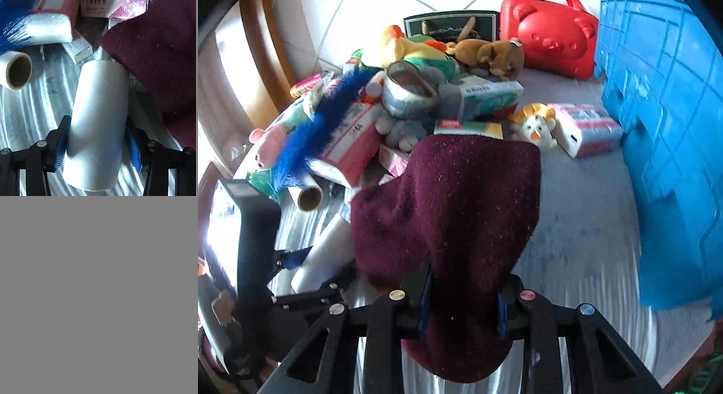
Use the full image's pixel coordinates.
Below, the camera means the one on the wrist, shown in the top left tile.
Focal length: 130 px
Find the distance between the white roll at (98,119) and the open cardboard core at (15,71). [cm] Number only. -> 13.0
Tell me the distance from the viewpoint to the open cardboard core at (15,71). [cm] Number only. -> 14.7
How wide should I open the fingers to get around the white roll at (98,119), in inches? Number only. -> 1.6
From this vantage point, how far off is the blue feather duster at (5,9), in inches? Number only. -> 3.5
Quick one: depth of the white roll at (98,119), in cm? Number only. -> 8.6
